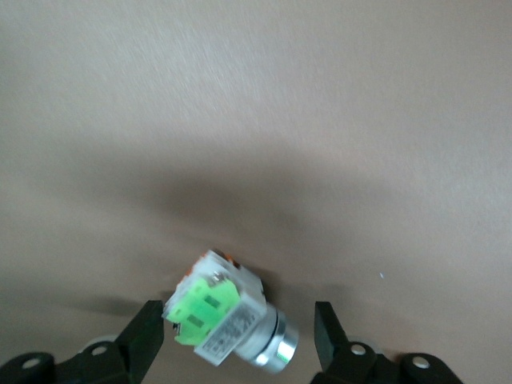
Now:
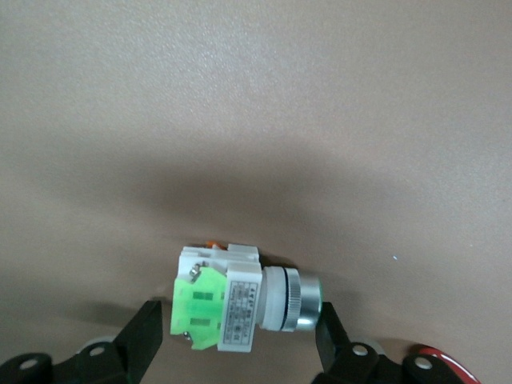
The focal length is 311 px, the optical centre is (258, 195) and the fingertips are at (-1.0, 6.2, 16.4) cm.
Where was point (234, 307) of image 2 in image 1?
[230, 323]
